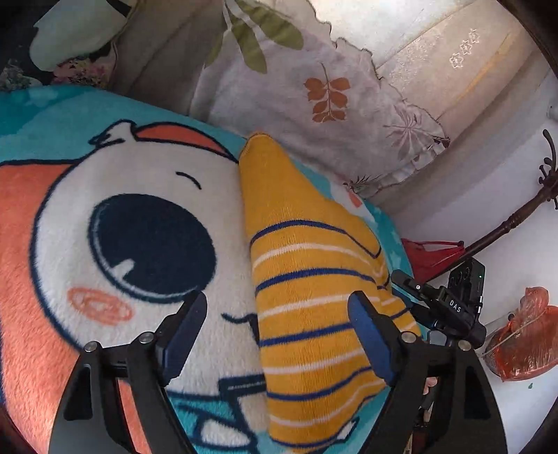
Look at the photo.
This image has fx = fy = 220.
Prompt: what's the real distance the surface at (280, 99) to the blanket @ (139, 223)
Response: 22.4 cm

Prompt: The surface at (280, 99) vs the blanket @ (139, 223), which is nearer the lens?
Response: the blanket @ (139, 223)

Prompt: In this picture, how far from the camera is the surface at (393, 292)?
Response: 27.9 cm

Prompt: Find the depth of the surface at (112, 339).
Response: 9.6 cm

